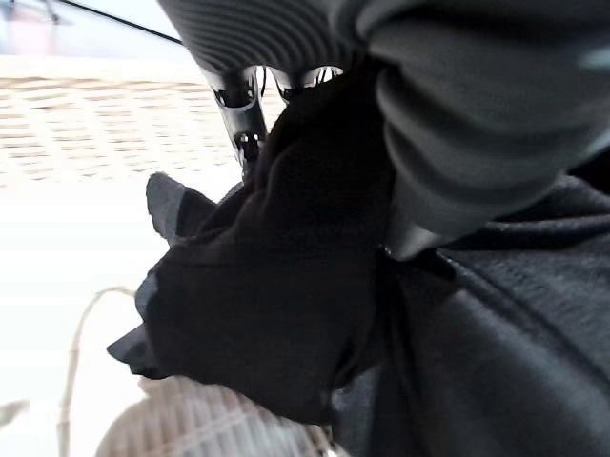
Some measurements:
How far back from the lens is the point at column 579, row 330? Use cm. 7.7 cm
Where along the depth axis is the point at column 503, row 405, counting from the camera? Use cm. 7.5 cm
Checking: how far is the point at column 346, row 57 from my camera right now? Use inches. 3.3 in
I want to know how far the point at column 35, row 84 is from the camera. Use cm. 15.9 cm
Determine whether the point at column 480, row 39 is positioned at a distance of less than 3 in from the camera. yes
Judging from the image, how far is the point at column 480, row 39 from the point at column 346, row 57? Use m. 0.047 m
